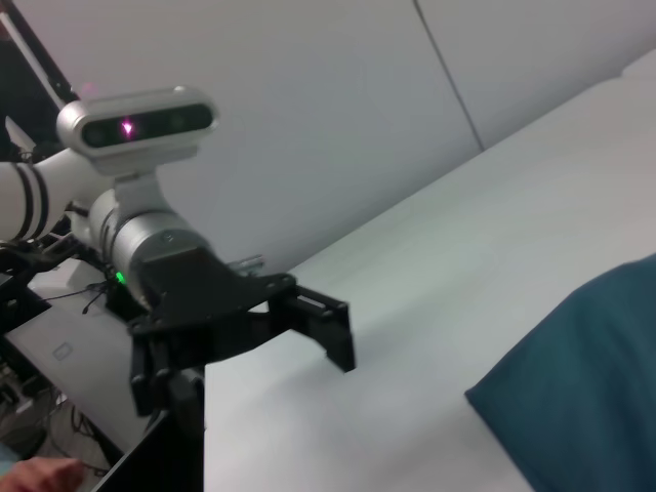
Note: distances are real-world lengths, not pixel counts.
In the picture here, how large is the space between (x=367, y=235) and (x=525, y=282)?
0.956 ft

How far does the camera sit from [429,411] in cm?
39.6

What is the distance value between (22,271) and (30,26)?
0.918 metres

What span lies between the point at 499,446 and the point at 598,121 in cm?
44.6

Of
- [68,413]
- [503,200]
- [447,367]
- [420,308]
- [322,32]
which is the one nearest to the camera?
[447,367]

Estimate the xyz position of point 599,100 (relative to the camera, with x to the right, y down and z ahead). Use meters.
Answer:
(0.302, -0.169, 0.715)

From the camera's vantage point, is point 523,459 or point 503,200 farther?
point 503,200

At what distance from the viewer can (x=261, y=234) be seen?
79.8 cm

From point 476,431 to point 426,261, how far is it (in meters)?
0.244

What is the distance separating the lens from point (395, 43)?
749 mm

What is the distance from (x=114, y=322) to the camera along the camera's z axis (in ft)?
5.515

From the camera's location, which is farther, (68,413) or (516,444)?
(68,413)

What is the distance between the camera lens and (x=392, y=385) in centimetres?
44.2

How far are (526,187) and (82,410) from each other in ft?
4.635

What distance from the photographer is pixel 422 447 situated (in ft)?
1.219

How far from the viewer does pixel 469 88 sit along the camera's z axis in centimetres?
77.9

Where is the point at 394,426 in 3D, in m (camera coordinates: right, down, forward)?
(0.039, 0.115, 0.402)

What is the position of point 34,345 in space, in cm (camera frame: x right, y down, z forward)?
(-75.8, 24.6, 158.7)

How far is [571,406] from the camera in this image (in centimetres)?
32.4

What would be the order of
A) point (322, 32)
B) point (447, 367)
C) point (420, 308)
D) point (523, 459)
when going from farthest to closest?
point (322, 32) > point (420, 308) > point (447, 367) > point (523, 459)

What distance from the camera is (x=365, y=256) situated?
2.231ft

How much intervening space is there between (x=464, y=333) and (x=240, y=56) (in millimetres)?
444

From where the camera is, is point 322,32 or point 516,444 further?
point 322,32
